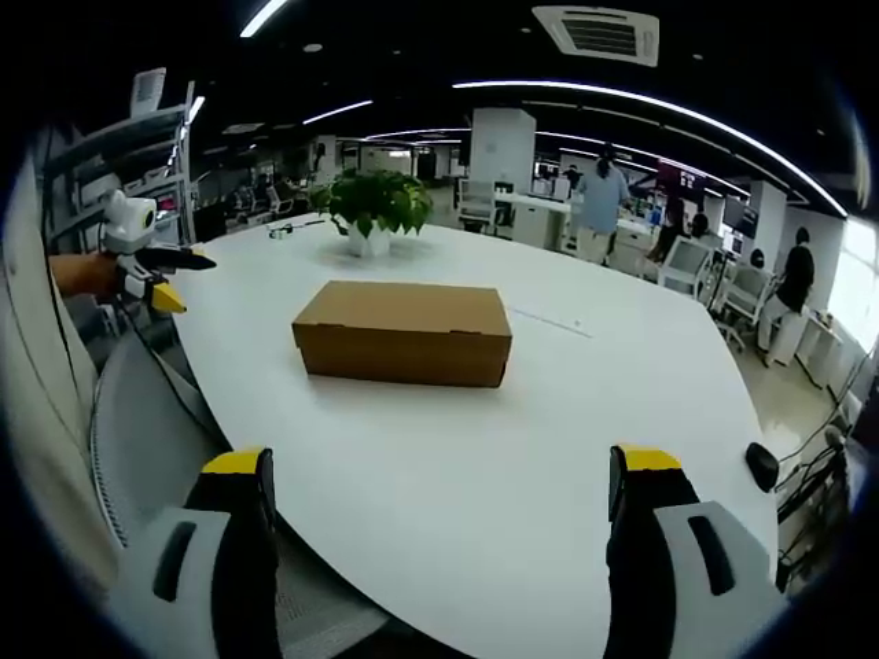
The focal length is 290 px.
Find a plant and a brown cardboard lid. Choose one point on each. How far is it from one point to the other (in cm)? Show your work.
Plant: pixel (392, 199), depth ≈ 79.3 cm
Brown cardboard lid: pixel (367, 305), depth ≈ 41.3 cm
Difference in the image plane ≈ 34.3 cm
Depth difference = 79.3 - 41.3 = 38.0 cm
Total distance = sqrt(difference in the image plane^2 + depth difference^2) = sqrt(34.3^2 + 38.0^2) = 51.2 cm
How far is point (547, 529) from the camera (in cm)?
22.3
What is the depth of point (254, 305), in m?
0.60
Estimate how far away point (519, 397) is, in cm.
39.2
